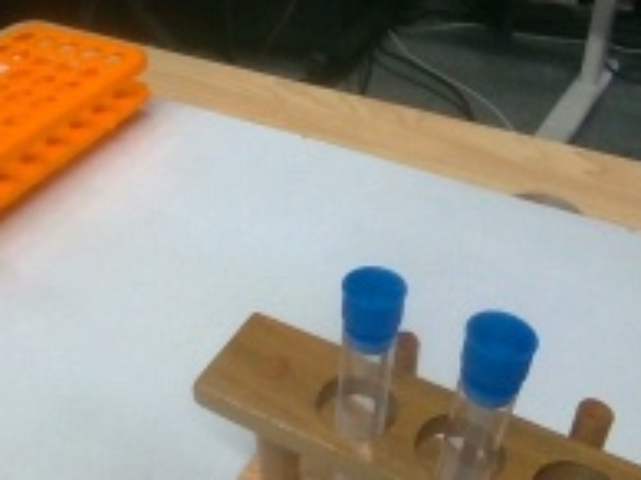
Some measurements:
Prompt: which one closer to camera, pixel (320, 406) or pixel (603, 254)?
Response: Pixel (320, 406)

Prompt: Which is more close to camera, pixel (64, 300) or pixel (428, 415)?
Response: Pixel (428, 415)

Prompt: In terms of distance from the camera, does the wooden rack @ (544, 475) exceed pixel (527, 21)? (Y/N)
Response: N

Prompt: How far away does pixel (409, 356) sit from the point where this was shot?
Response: Around 242 millimetres

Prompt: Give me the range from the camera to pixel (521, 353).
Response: Around 168 millimetres

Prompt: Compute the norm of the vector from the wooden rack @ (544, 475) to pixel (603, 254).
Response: Around 210 millimetres

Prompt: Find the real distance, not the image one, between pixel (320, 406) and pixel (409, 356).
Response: Around 44 millimetres

